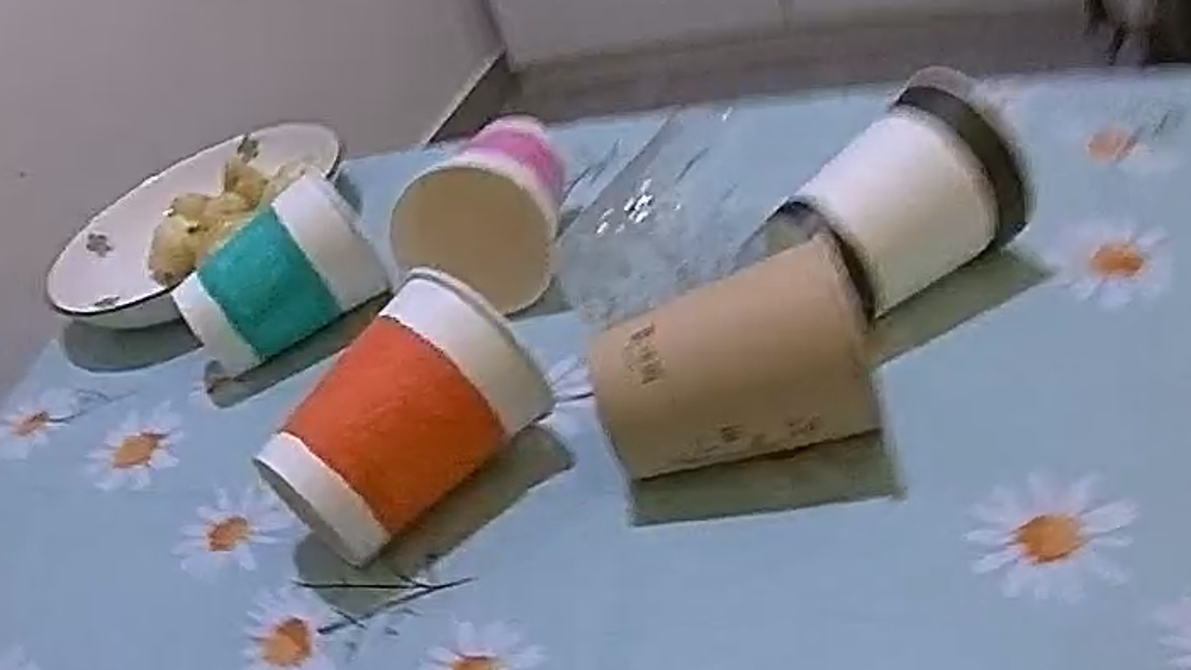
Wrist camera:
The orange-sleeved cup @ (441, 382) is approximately 0.062 metres in width.
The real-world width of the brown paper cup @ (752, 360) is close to 0.056 metres.
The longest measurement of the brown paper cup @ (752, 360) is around 0.087 metres.
